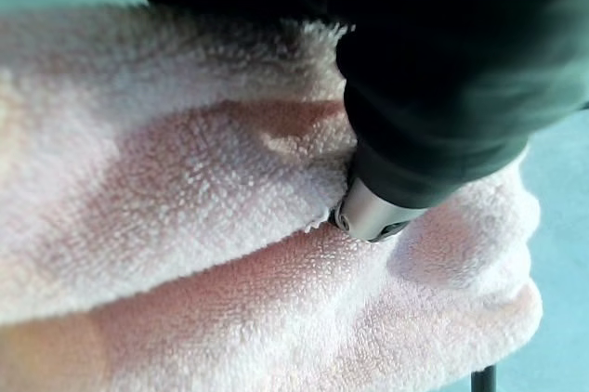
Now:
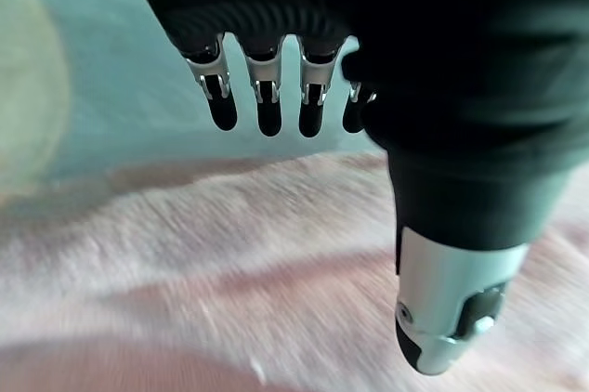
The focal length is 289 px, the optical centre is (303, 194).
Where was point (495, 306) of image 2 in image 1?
on the gripper
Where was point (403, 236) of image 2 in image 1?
on the gripper
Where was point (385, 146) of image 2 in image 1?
on the gripper
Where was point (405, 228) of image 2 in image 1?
on the gripper
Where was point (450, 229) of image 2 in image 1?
on the gripper
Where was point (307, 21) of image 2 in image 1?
on the gripper
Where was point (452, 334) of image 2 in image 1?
on the gripper
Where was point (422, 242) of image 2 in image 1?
on the gripper
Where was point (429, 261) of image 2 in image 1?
on the gripper
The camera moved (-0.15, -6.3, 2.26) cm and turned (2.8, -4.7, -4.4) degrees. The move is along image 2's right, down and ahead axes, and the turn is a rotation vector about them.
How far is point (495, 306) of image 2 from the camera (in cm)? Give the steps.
Match in image 1: it moves with the camera, so can't triangulate
Depth ≈ 8.1 cm
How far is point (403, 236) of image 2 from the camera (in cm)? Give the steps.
Match in image 1: it moves with the camera, so can't triangulate
Depth ≈ 8.0 cm
